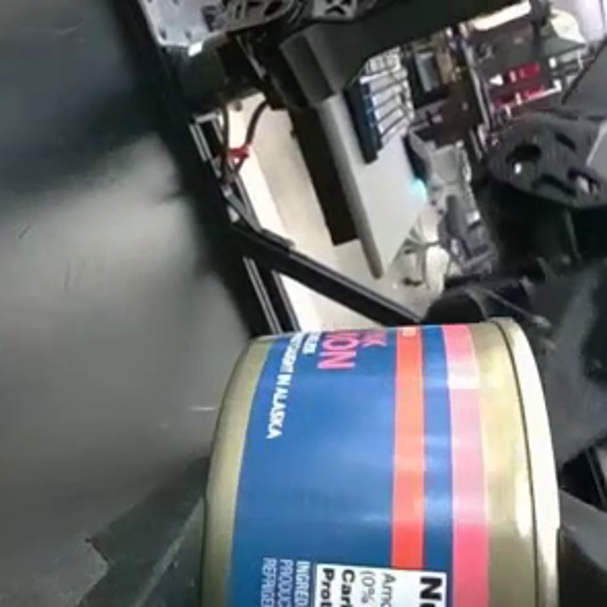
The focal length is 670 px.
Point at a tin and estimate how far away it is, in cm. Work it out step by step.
Location: (385, 515)
Edges: (206, 527), (556, 527)
Apparent size = 556 - 206 = 350 px
Physical size ≈ 4.2 cm
Depth = focal length · physical size / apparent size = 670 · 4.2 / 350 = 8.0 cm
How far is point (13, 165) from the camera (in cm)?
39.1
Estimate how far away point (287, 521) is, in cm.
8.0
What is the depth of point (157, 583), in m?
0.065
